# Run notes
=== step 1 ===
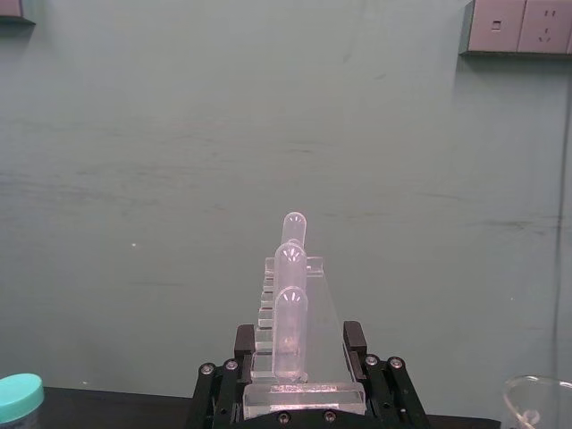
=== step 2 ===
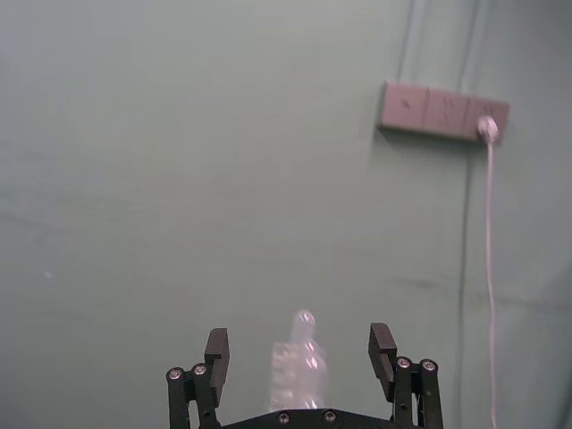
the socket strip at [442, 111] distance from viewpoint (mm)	692
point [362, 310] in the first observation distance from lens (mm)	768
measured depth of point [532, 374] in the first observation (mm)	791
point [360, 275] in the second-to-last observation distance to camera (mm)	746
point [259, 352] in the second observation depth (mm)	766
